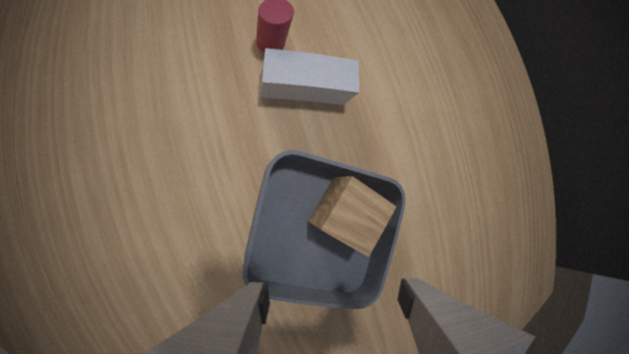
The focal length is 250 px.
Prompt: Seen from the camera, which is farther off, point (x=367, y=261) or the block @ (x=352, y=213)?
Response: point (x=367, y=261)

Prompt: I want to know how far the tray @ (x=308, y=250) is from the camera. I need it in inches.
Response: 8.1

Prompt: Less than 9.1 inches from the camera: is that where the cylinder @ (x=273, y=24) is?
Response: yep

Prompt: Between point (x=178, y=276) and point (x=428, y=243), which is further from where the shot was taken?
Response: point (x=428, y=243)

Prompt: Give the depth of point (x=161, y=104) relative to the camera. I need it in inches.
Response: 7.1

